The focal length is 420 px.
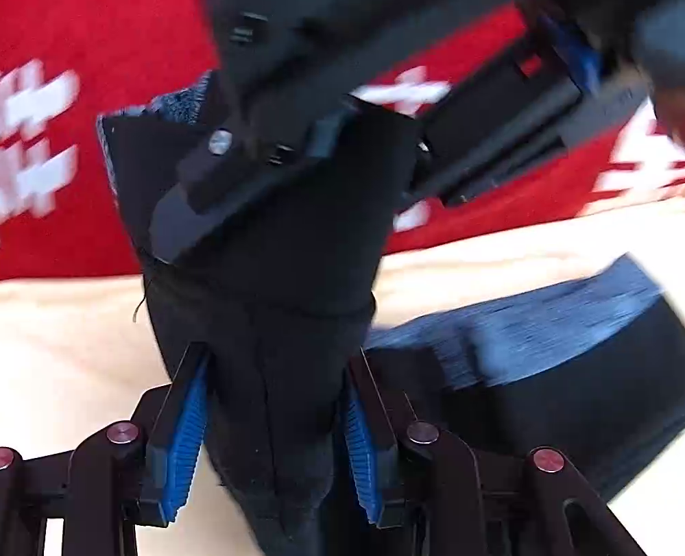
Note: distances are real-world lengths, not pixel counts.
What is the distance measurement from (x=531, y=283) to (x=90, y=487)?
1.263ft

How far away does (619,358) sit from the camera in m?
0.310

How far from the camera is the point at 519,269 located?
374mm

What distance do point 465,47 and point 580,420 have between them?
29.5 centimetres

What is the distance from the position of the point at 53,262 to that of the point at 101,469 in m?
0.338

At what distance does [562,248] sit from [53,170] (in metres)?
0.471

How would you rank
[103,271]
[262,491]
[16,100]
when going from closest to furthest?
[262,491] < [16,100] < [103,271]

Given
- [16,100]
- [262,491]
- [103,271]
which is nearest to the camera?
[262,491]

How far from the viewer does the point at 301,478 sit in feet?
0.436

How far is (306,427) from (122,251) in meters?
0.277

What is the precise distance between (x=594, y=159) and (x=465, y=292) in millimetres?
182

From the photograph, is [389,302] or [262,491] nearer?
[262,491]

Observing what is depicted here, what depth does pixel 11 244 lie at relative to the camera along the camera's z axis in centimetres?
29.5

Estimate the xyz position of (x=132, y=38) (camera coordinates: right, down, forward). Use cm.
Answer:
(-14.7, -17.3, 23.9)

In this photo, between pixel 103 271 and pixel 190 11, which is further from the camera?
pixel 103 271

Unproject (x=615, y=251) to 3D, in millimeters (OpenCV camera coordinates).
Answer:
(306, -20, 396)

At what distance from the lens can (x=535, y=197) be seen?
1.159 feet

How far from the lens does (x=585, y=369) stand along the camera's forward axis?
303 mm

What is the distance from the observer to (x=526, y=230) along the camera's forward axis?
38.7 cm

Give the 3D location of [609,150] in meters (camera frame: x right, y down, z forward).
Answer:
(0.268, -0.114, 0.339)

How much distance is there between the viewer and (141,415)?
89 millimetres

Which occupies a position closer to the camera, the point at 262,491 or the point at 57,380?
the point at 262,491

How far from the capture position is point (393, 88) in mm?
288
